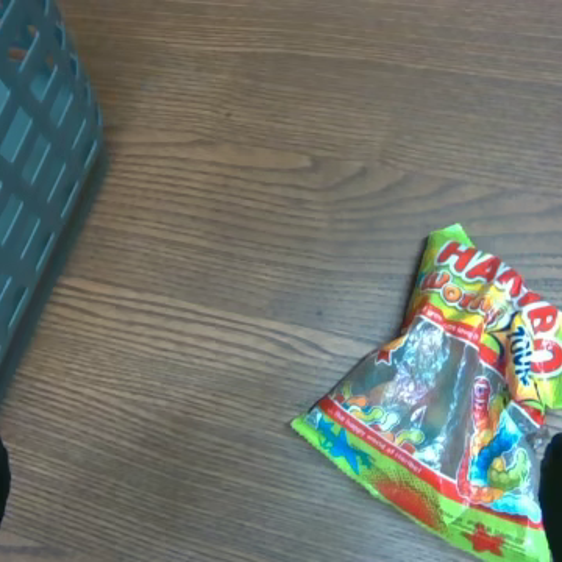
Question: The distance from the gripper fingertips to the candy bag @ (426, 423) is what?
Answer: 19.4 centimetres

